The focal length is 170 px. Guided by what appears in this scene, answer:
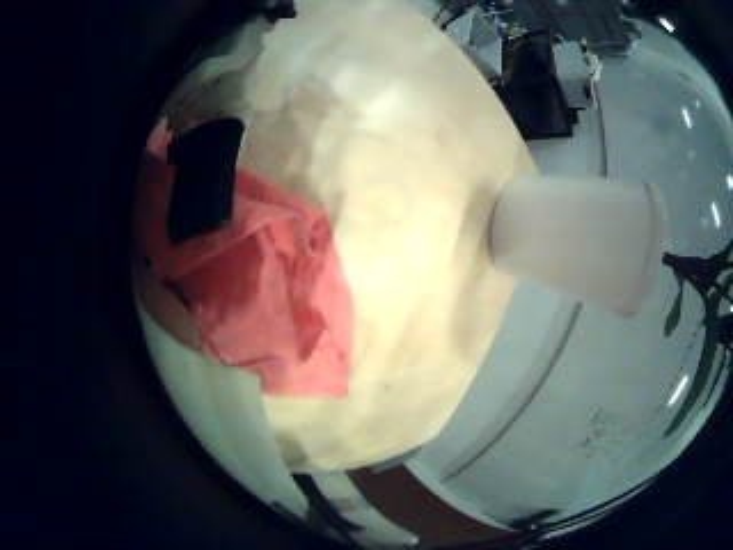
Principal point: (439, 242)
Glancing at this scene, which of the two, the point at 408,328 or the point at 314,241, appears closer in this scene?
the point at 314,241

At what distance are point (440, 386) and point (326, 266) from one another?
0.308m

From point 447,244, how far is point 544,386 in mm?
858

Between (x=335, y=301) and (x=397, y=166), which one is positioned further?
(x=397, y=166)

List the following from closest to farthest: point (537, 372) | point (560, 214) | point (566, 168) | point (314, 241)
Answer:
point (314, 241) < point (560, 214) < point (537, 372) < point (566, 168)

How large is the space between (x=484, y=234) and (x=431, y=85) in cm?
18.3

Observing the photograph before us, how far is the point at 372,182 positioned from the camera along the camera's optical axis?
0.386 ft

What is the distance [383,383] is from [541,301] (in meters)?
0.724

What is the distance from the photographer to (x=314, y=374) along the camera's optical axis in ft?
0.221

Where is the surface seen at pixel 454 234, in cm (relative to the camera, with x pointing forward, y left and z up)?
(18.8, -1.7, 0.8)

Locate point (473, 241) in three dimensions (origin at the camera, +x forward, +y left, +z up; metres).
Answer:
(0.213, -0.042, 0.001)

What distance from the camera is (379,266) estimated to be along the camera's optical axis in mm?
136

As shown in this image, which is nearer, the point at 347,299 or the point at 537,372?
the point at 347,299

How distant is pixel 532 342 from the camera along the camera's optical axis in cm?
63.8

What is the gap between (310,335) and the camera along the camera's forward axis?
0.062 metres

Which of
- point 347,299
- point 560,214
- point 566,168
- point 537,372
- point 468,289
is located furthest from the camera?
point 566,168

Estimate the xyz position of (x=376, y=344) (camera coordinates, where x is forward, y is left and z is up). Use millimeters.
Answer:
(149, 62, -102)

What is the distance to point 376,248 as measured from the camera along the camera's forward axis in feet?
0.432

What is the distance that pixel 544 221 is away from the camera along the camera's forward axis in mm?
177

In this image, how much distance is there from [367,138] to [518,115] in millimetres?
1052

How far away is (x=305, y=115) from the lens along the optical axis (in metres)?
0.075

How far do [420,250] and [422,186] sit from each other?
5.9 centimetres

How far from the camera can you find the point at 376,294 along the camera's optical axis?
14.0cm
